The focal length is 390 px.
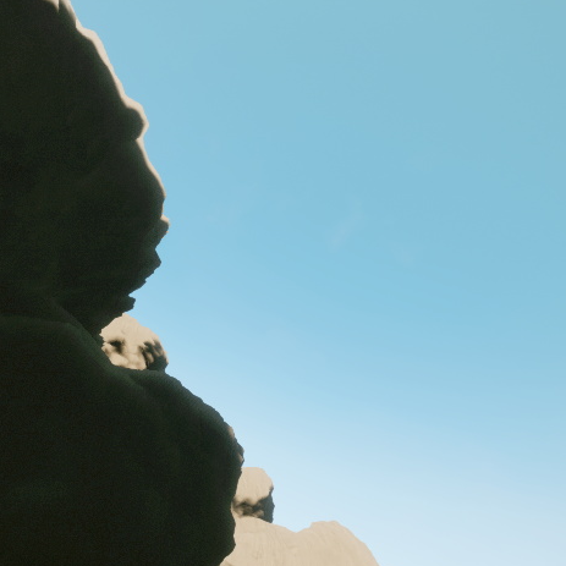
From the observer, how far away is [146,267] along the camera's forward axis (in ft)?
130

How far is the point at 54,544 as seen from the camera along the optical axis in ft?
48.6

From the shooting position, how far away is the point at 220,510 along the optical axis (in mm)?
22362

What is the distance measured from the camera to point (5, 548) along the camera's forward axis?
14428 mm

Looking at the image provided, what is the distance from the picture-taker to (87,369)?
75.0 feet

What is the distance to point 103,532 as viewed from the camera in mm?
16506

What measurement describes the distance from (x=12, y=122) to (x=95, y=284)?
1382 centimetres

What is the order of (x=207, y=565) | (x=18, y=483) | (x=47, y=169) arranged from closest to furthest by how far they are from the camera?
(x=18, y=483)
(x=207, y=565)
(x=47, y=169)

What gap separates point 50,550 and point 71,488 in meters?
3.06

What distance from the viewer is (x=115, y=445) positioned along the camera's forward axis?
2027 cm

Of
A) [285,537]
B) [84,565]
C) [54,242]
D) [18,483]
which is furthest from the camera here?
[285,537]

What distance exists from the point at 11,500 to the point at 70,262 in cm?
1911

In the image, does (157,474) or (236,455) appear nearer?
(157,474)

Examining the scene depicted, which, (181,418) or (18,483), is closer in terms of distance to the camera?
(18,483)

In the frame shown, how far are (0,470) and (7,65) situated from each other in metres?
22.0

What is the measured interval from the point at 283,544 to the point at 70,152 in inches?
2986

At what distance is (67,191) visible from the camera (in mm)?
27869

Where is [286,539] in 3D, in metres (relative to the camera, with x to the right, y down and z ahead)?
(0.40, 50.84, 73.24)

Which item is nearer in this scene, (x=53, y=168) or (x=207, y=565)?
(x=207, y=565)

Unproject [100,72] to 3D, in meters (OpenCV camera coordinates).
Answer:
(-13.53, -15.24, 28.96)

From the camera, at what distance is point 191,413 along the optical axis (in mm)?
27383

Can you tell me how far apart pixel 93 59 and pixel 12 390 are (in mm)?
23395

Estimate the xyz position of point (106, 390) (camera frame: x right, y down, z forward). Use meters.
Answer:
(-11.57, 7.05, 23.93)
